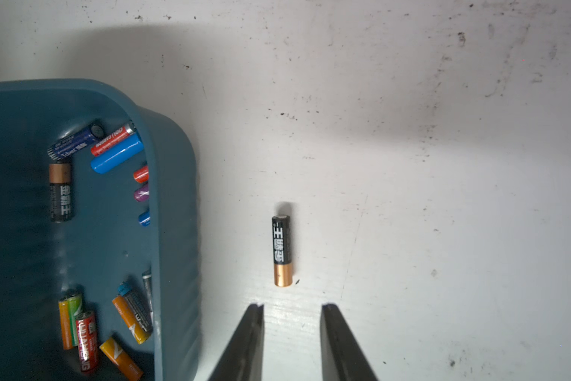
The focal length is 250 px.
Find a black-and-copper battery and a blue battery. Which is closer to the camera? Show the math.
Black-and-copper battery: pixel (281, 221), depth ≈ 18.3 cm
Blue battery: pixel (76, 141), depth ≈ 20.7 cm
Depths: 18.3 < 20.7
Closer: black-and-copper battery
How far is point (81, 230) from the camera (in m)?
0.226
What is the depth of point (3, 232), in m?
0.197
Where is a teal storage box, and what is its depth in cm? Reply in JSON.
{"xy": [18, 257], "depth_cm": 20.6}
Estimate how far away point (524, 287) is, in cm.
17.1
